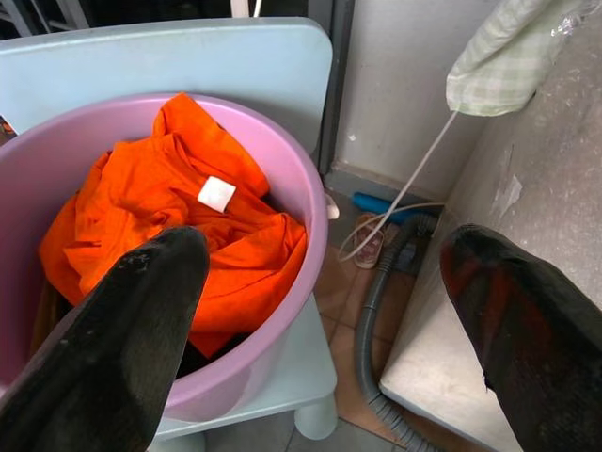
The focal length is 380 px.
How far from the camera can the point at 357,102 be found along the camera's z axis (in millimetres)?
892

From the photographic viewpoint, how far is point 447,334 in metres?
0.470

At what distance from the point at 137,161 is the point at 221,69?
0.136 m

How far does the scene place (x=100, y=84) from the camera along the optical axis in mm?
403

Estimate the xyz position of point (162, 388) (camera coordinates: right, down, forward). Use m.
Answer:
(-0.028, 0.032, 0.074)

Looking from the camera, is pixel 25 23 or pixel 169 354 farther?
pixel 25 23

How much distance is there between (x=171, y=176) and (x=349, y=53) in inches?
23.17

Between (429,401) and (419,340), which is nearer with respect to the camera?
(419,340)

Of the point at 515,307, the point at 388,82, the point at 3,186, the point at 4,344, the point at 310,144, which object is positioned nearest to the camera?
the point at 515,307

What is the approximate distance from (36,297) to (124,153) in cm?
16.2

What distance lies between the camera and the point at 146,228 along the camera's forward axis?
0.340 m

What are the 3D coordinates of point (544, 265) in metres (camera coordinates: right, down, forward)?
(0.047, 0.008, 0.076)

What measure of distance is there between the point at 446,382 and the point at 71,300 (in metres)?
0.515

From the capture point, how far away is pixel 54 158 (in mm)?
385

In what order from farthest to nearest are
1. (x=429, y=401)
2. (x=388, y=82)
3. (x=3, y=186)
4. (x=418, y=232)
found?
(x=418, y=232) > (x=388, y=82) > (x=429, y=401) > (x=3, y=186)

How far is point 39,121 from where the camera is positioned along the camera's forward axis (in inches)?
16.18

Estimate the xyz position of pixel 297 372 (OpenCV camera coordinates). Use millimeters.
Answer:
(-11, 210, 542)

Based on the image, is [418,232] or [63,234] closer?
[63,234]

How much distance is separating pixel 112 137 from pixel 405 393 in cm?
64.0

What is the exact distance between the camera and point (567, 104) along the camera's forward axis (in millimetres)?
247

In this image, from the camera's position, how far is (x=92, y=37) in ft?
1.242

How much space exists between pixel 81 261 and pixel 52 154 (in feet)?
0.405

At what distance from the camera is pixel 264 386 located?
0.517 m
